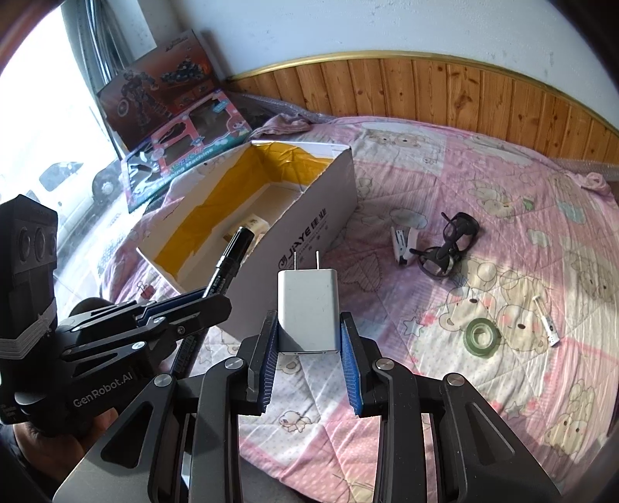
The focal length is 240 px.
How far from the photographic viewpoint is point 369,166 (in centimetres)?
49.1

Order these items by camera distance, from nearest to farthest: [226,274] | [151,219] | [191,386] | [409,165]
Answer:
[191,386]
[226,274]
[409,165]
[151,219]

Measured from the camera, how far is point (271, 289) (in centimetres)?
28.4

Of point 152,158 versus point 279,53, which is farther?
point 152,158

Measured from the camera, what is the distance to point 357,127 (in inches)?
24.44

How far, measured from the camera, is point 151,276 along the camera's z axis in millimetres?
449

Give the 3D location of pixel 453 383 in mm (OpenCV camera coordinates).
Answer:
(50, 43, 62)

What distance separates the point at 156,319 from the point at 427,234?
370 millimetres

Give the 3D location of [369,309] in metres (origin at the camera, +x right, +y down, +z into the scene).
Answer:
(0.082, 0.069, 0.298)

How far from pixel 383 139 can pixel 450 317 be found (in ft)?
1.590

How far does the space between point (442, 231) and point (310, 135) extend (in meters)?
0.495

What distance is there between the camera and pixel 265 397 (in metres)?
0.072

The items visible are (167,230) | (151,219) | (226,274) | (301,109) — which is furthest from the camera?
(301,109)

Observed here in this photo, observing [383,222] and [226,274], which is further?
[383,222]

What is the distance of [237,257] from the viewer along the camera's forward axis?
0.514ft

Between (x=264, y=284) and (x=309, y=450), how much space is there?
0.205 metres

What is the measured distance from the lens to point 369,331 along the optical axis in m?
0.280

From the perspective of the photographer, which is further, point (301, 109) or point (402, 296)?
point (301, 109)

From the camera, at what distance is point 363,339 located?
3.82 inches

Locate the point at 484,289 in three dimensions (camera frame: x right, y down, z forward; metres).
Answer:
(0.250, 0.046, 0.264)

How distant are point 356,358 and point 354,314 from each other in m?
0.223

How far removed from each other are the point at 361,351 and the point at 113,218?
4.581m

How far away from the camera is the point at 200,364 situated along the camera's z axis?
30.2cm
